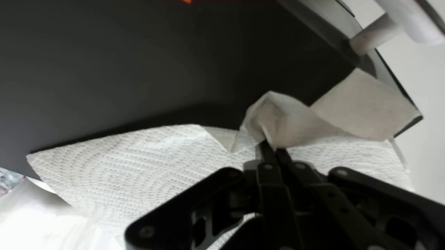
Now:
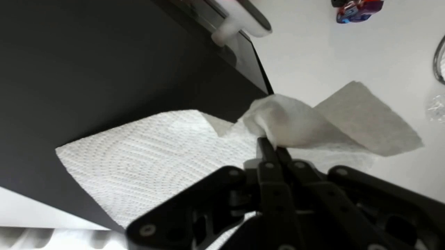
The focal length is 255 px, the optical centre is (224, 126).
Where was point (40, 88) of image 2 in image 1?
[143, 116]
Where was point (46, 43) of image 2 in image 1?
[151, 71]
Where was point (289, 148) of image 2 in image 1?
moved
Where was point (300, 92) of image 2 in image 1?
[400, 68]
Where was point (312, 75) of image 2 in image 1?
[419, 46]
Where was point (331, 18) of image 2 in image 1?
out of view
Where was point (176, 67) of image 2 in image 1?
[302, 89]
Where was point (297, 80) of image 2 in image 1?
[399, 54]
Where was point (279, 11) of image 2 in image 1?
out of view
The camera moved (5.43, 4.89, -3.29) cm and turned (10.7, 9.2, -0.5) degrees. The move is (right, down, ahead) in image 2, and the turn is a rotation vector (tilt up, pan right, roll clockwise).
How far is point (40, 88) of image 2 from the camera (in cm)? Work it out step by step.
Match in image 1: (143, 116)
Lens distortion: small
With the camera's turn undone = (143, 116) rotated by (-10.7, -9.2, 0.5) degrees = (94, 164)
Disparity in y = 164 - 88 = 76 px
Pixels from centre = 164 - 126 = 38 px
Depth = (focal length * move down - pixels from centre * move ahead) / disparity = (255 * 4.89 - 38 * (-3.29)) / 76 = (1246.95 - (-125.02)) / 76 = 1371.97 / 76 = 18.1 cm
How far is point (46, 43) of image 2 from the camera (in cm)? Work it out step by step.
Match in image 1: (151, 71)
Lens distortion: small
With the camera's turn undone = (151, 71) rotated by (-10.7, -9.2, 0.5) degrees = (107, 117)
Disparity in y = 117 - 43 = 74 px
Pixels from centre = 117 - 126 = -9 px
Depth = (focal length * move down - pixels from centre * move ahead) / disparity = (255 * 4.89 - (-9) * (-3.29)) / 74 = (1246.95 - 29.61) / 74 = 1217.34 / 74 = 16.5 cm
